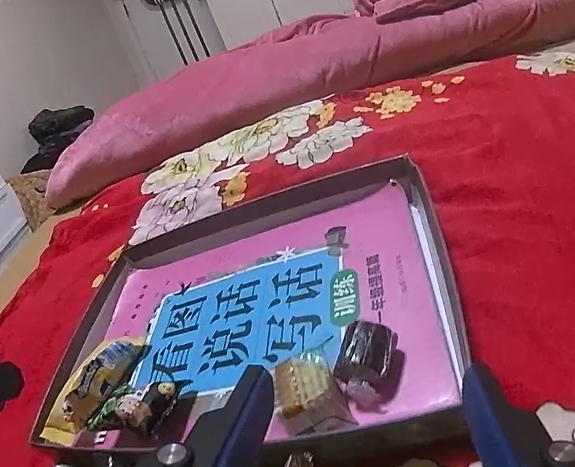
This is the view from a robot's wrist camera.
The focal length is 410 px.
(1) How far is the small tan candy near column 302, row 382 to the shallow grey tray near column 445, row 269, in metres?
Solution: Roughly 0.098m in a straight line.
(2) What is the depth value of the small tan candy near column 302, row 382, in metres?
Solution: Close to 0.186m.
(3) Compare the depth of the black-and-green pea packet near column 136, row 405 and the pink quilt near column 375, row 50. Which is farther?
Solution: the pink quilt
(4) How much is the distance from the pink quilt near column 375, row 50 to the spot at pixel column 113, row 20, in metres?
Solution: About 3.238m, straight-line.
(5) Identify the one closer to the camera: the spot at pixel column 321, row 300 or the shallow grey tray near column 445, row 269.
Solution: The shallow grey tray near column 445, row 269 is in front.
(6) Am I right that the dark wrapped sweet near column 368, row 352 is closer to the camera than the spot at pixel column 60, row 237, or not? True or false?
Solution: true
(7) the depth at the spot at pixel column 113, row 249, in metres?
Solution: 0.487m or so.
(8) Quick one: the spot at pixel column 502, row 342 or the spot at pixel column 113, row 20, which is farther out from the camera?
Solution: The spot at pixel column 113, row 20 is farther.
